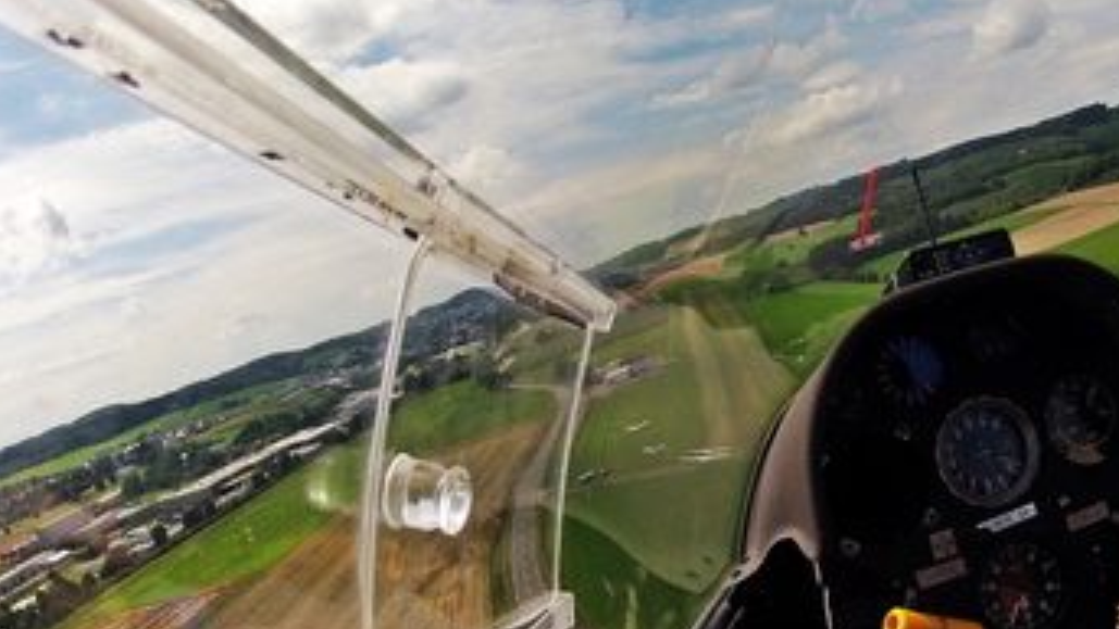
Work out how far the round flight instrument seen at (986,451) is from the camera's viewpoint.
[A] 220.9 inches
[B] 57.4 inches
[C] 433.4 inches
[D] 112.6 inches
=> B
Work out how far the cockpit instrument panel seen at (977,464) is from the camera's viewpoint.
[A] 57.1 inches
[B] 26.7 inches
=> A
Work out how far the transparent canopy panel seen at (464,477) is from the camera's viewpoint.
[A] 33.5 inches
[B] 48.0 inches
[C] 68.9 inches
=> A
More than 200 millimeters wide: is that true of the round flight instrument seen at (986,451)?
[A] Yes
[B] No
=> B
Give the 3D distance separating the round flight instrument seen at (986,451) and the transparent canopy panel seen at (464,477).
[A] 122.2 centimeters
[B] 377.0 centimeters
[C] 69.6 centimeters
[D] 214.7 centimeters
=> C
